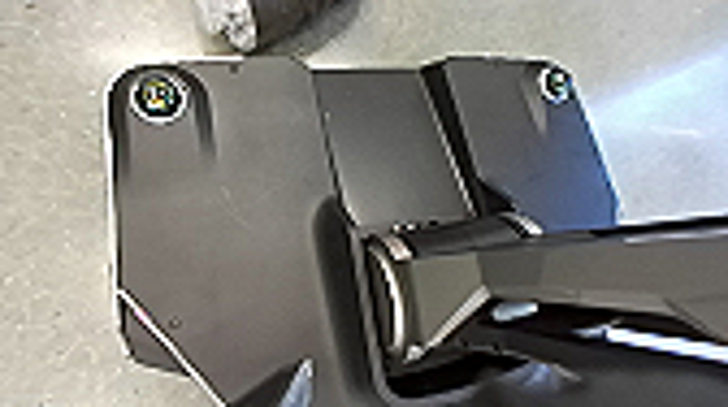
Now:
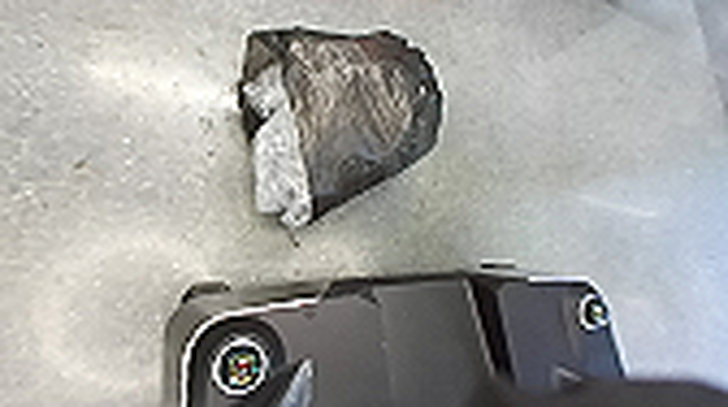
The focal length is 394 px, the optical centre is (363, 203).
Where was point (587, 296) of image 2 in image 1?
[545, 70]
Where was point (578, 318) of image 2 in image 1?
[538, 88]
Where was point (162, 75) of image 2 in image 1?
out of view
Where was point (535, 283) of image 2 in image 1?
[488, 62]
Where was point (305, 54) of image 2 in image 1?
out of view
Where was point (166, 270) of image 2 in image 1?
hidden
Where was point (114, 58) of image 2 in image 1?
out of view
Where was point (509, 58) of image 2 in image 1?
out of view
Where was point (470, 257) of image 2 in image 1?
hidden
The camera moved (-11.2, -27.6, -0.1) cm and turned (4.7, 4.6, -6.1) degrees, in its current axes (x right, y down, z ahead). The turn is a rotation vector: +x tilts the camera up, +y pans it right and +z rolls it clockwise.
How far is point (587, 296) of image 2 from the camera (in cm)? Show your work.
Match in image 1: (545, 70)
Lens distortion: small
Corrected for the turn = (545, 70) rotated by (-4.7, -4.6, 6.1) degrees = (515, 126)
Disparity in y = 126 - 296 = -170 px
Pixels from centre = 126 - 203 = -77 px
Depth = (focal length * move down - pixels from centre * move ahead) / disparity = (394 * (-27.6) - (-77) * (-0.1)) / (-170) = (-10874.4 - 7.7) / (-170) = -10882.1 / (-170) = 64.0 cm
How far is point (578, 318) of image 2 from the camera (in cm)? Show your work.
Match in image 1: (538, 88)
Lens distortion: small
Corrected for the turn = (538, 88) rotated by (-4.7, -4.6, 6.1) degrees = (508, 142)
Disparity in y = 142 - 318 = -176 px
Pixels from centre = 142 - 203 = -61 px
Depth = (focal length * move down - pixels from centre * move ahead) / disparity = (394 * (-27.6) - (-61) * (-0.1)) / (-176) = (-10874.4 - 6.1) / (-176) = -10880.5 / (-176) = 61.8 cm
